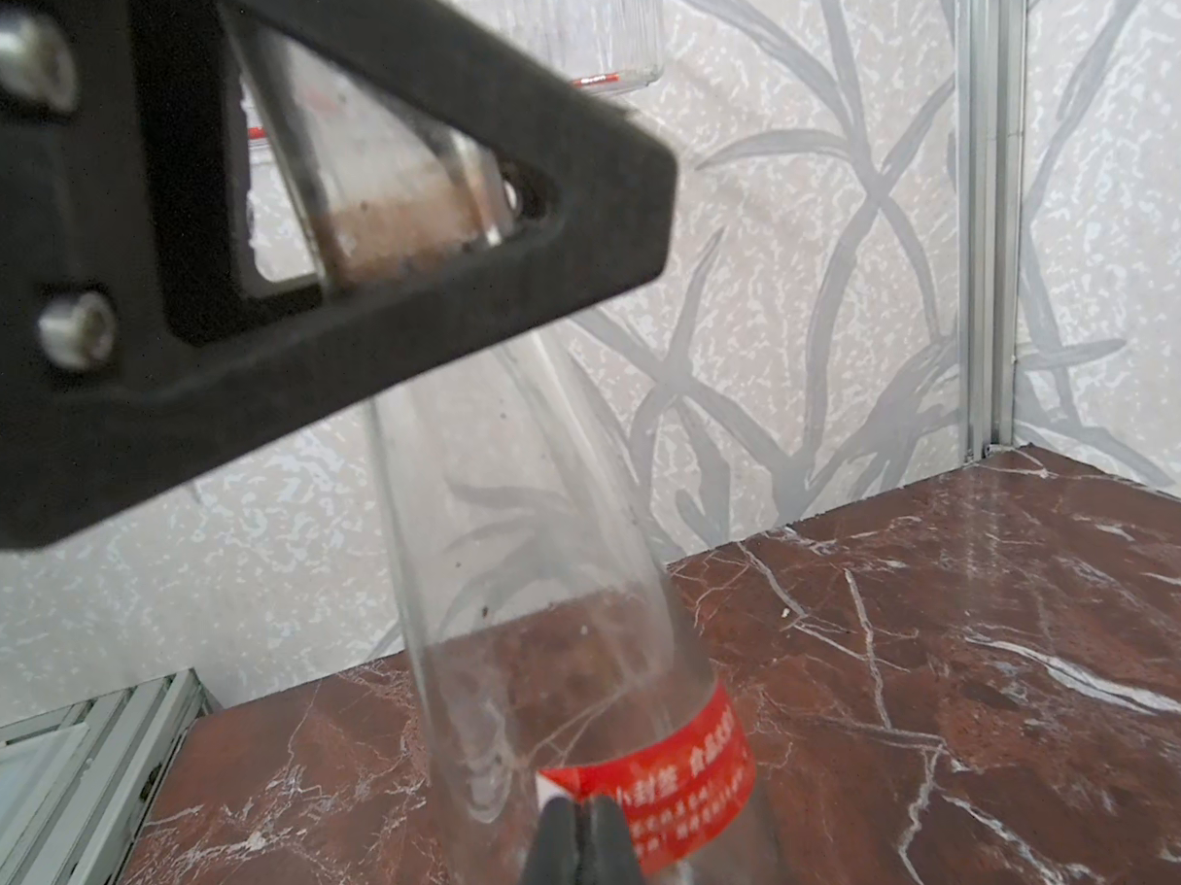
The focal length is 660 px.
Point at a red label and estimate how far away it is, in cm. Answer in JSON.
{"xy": [678, 788], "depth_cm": 10.9}
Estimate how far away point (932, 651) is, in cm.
37.6
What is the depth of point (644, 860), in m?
0.107
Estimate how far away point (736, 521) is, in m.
0.601
